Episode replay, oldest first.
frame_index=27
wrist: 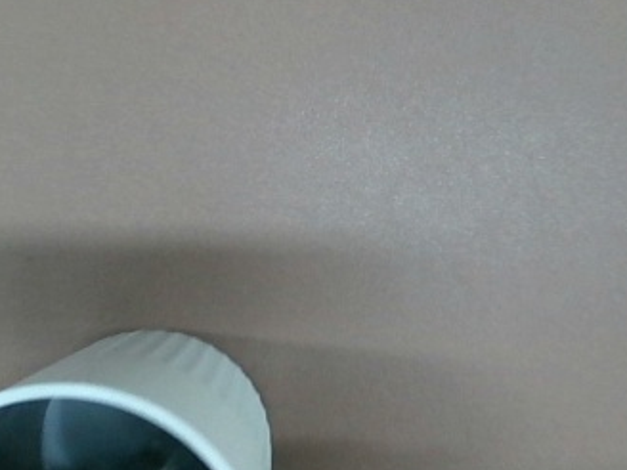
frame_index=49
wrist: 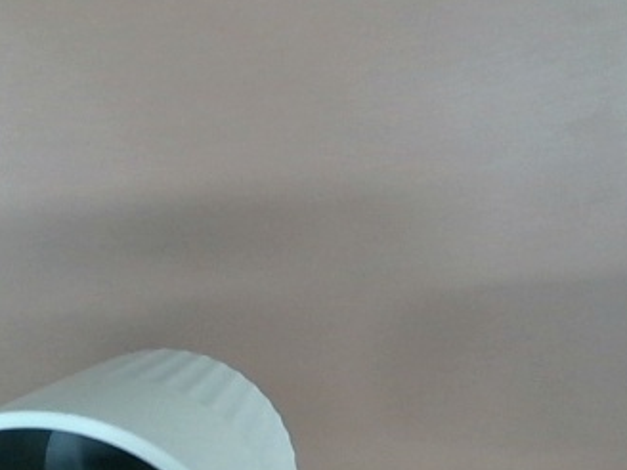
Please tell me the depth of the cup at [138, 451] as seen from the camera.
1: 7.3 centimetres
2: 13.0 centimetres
2
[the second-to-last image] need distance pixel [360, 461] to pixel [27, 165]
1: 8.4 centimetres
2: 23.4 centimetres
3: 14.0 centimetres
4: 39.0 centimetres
3
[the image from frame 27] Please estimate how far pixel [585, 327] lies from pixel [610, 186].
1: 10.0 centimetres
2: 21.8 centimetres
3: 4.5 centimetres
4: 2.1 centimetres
3
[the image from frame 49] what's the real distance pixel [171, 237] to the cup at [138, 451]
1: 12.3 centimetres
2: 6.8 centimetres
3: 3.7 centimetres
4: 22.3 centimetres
4
